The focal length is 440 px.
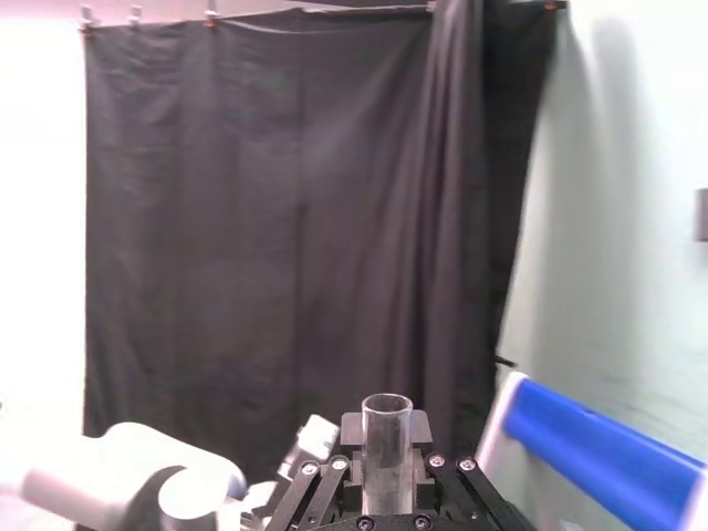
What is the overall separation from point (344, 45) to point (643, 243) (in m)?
0.96

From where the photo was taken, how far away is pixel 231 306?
1.29m

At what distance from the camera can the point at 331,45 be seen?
1284 millimetres

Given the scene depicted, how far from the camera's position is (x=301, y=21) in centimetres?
129.9

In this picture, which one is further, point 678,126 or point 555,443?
point 678,126

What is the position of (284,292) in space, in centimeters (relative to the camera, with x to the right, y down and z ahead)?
(-21.4, 5.8, 127.2)

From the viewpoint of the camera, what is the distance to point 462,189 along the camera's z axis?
0.98 meters

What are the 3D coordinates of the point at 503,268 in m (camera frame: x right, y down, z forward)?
(0.397, -0.012, 1.188)

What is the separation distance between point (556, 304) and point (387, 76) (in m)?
0.79

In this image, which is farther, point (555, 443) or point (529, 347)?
point (529, 347)

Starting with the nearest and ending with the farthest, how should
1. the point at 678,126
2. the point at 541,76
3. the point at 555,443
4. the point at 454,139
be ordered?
the point at 555,443
the point at 678,126
the point at 454,139
the point at 541,76

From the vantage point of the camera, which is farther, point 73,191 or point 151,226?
point 73,191

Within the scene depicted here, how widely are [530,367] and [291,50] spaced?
1.17 m

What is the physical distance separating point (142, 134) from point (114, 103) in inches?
5.38

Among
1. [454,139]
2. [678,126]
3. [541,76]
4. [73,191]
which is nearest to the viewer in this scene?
[678,126]

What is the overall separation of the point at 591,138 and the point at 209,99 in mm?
1062

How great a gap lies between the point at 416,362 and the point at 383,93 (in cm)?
76.1

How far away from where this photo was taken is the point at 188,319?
1300mm

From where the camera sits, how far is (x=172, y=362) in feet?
4.28

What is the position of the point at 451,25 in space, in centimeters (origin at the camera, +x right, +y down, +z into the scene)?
(23.5, -62.0, 108.5)

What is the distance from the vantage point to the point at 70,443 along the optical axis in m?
0.45

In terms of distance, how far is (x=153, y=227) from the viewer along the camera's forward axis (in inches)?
51.73

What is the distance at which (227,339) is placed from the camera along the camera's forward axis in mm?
1289
